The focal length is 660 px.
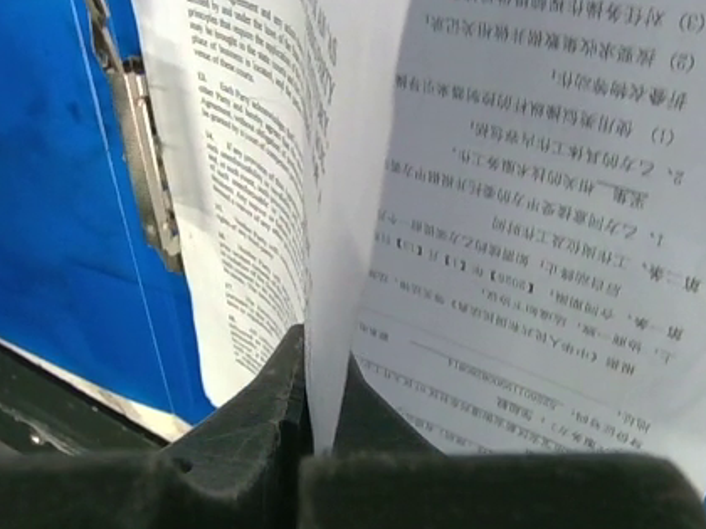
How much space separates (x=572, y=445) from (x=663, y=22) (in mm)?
147

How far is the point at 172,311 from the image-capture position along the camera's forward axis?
1.035ft

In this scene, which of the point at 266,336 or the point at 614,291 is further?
the point at 266,336

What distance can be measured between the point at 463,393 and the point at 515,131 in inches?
4.22

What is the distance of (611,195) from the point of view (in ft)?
0.590

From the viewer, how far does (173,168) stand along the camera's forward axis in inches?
9.88

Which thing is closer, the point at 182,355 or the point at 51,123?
the point at 51,123

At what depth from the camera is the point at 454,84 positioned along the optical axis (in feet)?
0.600

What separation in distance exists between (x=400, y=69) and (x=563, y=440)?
14.2cm

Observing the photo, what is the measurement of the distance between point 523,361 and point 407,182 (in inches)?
2.95

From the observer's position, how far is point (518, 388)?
0.234 meters

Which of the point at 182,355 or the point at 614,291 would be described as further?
the point at 182,355

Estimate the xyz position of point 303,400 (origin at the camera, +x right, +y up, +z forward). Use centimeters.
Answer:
(-0.7, -2.0, 9.8)

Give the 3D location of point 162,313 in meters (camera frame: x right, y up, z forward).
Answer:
(-0.093, -0.024, 0.321)

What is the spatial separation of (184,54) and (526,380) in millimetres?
162

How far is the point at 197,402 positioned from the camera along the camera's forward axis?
351mm

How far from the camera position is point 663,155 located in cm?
16.7

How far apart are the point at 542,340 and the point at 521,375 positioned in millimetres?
18

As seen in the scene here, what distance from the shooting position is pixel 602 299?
0.199m

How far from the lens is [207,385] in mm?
330

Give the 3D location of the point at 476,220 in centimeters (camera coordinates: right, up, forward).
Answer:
(3.8, 1.4, 20.4)

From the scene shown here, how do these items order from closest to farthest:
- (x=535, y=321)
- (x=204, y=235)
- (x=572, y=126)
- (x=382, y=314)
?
(x=572, y=126) < (x=535, y=321) < (x=382, y=314) < (x=204, y=235)

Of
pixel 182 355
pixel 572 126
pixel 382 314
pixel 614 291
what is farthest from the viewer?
pixel 182 355
